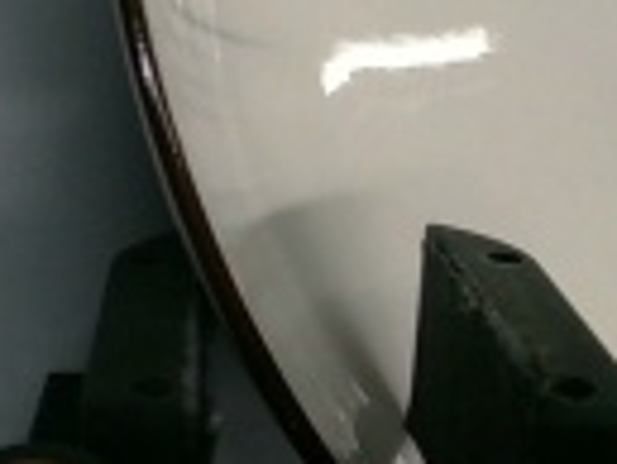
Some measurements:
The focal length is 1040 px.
[request] quick check: the surface at <40, 284> or the surface at <102, 394> closer to cam?
[reply] the surface at <102, 394>
[request] How far away does the surface at <246, 50> sit from the point where this was shot in metres?
[reply] 0.113 m
[request] How far does the surface at <208, 270> sit from the surface at <375, 284> in metres?
[reply] 0.051 m
[request] Camera distance of the surface at <208, 270> in metres?
[reply] 0.069 m
[request] What's the distance from my viewpoint to the surface at <375, 284> in metres?
[reply] 0.118 m
[request] How far back from the lens is the surface at <26, 208> in metres?
[reply] 0.106 m
